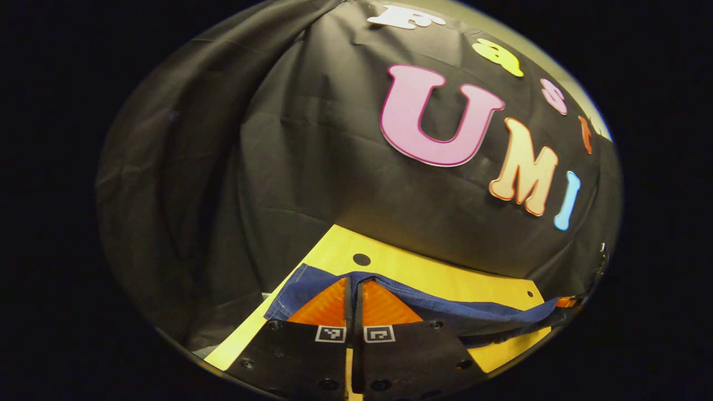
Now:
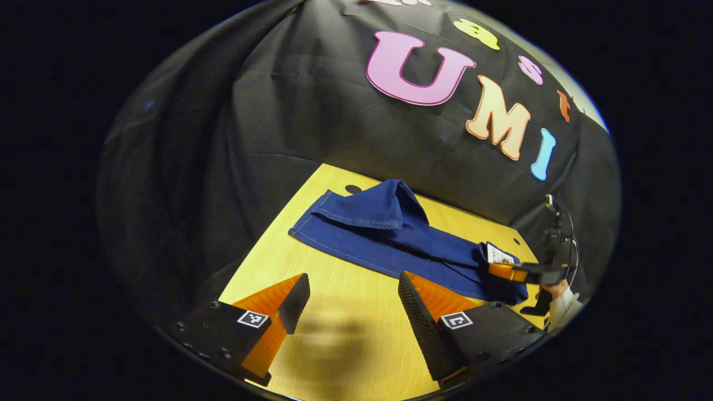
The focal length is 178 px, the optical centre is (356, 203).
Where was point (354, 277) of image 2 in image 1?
hidden
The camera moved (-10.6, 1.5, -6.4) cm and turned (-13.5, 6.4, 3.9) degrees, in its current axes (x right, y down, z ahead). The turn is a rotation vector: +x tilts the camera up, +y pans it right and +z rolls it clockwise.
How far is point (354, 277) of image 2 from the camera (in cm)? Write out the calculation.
Same point in image 1: hidden, so can't triangulate
Estimated depth ≈ 28.6 cm
